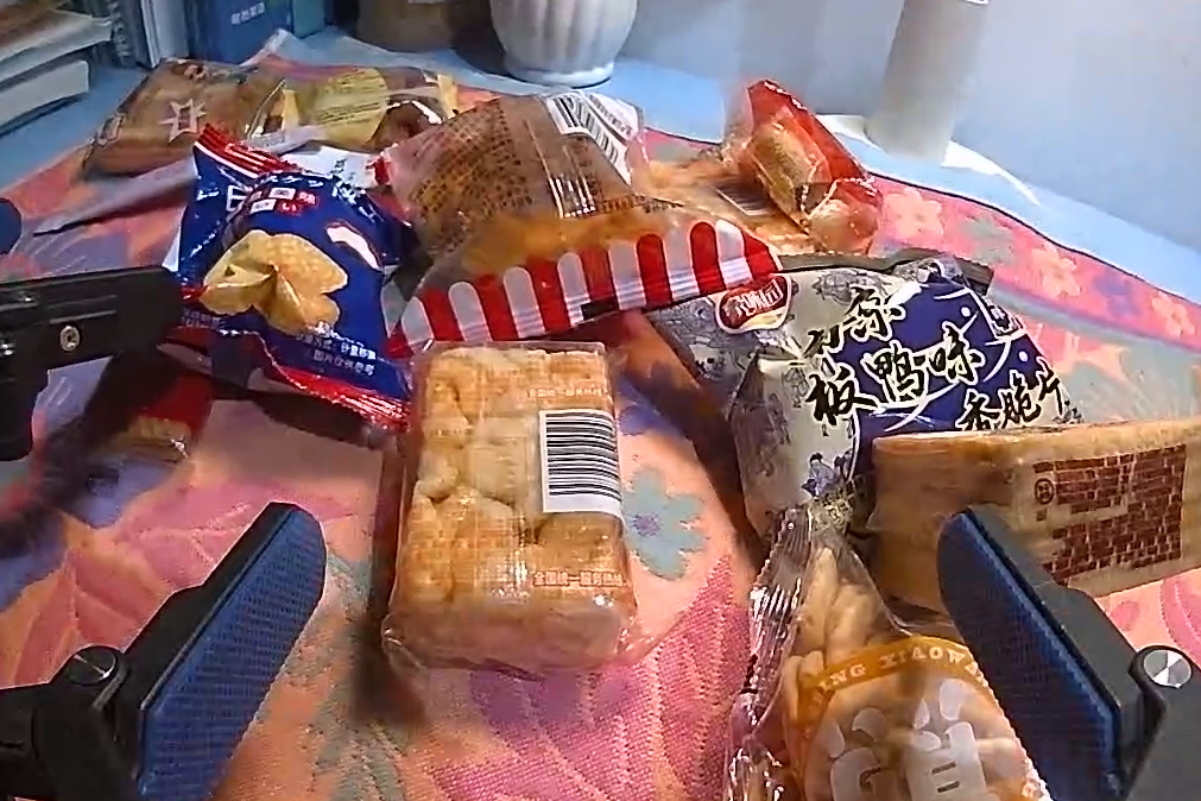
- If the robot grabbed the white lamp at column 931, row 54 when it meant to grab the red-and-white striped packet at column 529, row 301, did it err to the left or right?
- Right
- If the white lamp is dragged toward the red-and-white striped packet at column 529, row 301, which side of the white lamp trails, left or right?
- Right
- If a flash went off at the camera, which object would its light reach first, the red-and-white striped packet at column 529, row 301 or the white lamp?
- The red-and-white striped packet
